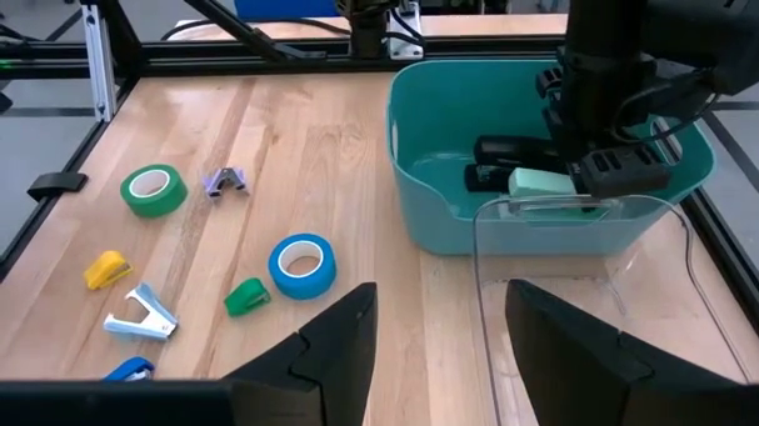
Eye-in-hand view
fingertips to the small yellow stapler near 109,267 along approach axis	10.0 in.
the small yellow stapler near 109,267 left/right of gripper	Left.
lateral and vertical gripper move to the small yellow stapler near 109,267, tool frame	Left: 11.6 in, down: 4.6 in.
